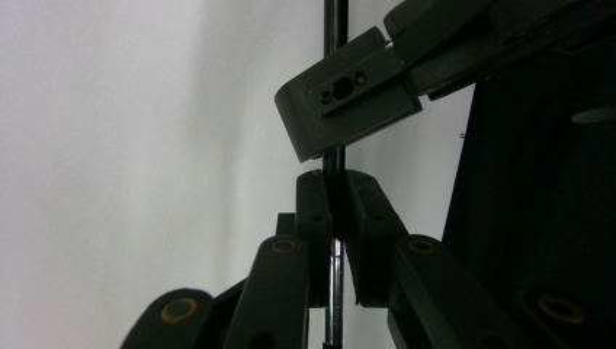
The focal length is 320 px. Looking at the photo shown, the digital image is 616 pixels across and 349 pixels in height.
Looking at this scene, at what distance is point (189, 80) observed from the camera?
16.3cm

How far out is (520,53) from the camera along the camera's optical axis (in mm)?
87

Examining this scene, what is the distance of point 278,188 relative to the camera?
0.180m

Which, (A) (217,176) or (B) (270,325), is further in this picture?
(A) (217,176)

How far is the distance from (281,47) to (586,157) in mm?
208

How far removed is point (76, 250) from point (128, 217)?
1.30 inches

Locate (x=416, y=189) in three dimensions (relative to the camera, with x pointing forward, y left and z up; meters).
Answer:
(0.193, -0.066, -0.009)

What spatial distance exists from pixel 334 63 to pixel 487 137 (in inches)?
6.28

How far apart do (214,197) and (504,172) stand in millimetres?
185

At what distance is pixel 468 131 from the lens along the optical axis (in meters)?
0.194

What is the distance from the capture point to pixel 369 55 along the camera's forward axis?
0.076m

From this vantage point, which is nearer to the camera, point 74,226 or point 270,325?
point 270,325

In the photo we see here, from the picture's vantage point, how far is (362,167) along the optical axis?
185 mm

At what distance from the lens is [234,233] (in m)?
0.180

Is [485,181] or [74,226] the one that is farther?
[485,181]

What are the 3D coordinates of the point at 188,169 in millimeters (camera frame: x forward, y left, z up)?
(171, 65, 3)

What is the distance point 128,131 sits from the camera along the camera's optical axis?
163mm

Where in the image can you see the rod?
[334,22]
